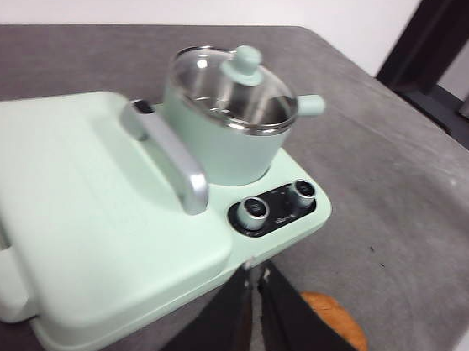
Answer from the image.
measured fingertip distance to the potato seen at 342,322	29.5 centimeters
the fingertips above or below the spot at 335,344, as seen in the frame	above
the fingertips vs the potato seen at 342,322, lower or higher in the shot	higher
